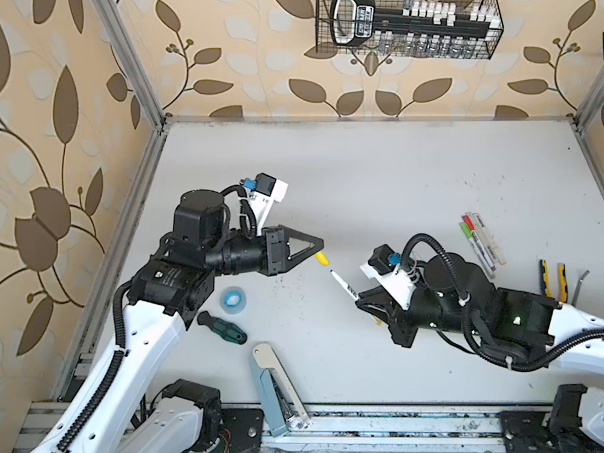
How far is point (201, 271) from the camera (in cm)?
56.8
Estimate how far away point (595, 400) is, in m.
0.625
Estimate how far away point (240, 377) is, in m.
0.826
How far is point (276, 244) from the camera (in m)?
0.623
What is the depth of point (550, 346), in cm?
51.1
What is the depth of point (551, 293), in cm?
89.8
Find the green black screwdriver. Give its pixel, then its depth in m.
(230, 331), 0.847 m
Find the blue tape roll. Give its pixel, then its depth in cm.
(233, 299), 91.1 cm
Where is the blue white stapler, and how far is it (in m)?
(286, 411), 0.751 m
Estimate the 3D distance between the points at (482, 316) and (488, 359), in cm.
5.5
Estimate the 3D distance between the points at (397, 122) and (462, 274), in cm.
74.8
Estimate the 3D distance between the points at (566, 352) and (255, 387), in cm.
52.3
